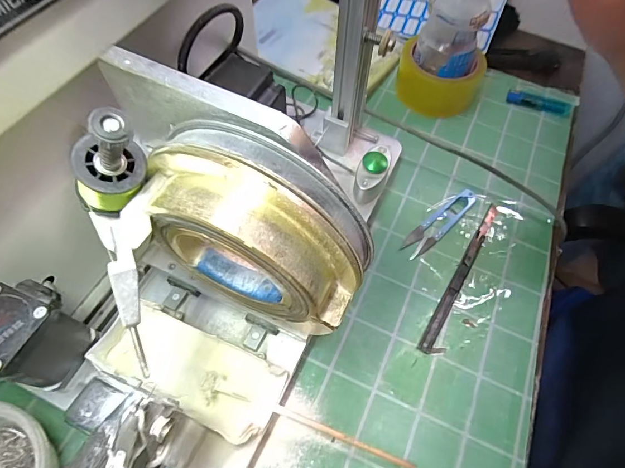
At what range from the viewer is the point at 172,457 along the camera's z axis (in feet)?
0.838

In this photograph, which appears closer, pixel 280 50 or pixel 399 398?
pixel 399 398

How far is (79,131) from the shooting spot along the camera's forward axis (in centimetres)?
24.2

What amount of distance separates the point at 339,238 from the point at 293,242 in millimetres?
19

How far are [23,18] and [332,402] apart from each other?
0.290 meters

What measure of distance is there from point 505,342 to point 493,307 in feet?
0.105

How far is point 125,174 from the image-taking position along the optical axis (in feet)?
0.555

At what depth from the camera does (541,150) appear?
43.0 centimetres

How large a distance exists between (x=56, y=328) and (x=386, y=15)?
540 millimetres

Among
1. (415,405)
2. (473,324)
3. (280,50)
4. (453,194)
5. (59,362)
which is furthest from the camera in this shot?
(280,50)

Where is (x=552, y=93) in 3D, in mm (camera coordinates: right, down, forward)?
(312, -182, 473)

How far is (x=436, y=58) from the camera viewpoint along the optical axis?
40.2 cm

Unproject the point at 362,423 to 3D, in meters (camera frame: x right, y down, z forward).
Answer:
(0.039, 0.147, 0.292)

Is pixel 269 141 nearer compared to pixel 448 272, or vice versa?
pixel 269 141

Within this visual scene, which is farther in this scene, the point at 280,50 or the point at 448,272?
the point at 280,50

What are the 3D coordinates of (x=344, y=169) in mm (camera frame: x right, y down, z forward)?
(33, -65, 381)

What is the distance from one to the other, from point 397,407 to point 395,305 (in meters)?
0.085

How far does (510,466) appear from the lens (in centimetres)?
27.7

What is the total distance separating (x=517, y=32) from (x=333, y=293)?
1.806 ft

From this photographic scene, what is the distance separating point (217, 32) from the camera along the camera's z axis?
334mm

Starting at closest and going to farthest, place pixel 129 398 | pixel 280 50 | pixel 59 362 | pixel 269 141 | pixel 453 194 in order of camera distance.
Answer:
pixel 269 141, pixel 129 398, pixel 59 362, pixel 453 194, pixel 280 50

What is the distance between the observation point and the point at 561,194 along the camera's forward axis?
402 mm

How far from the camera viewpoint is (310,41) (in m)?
0.481
